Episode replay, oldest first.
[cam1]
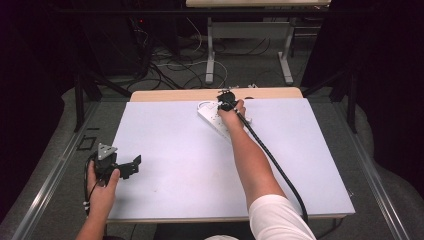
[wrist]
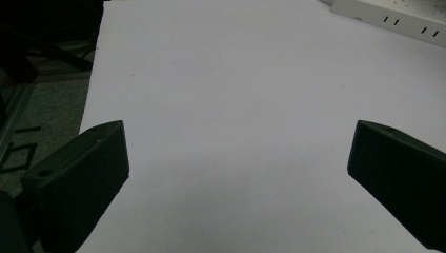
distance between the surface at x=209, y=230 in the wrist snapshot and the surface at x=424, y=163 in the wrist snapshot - 12.3 cm.
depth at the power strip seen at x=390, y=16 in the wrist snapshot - 28.9 cm.
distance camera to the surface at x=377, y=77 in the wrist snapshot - 24.3 cm.
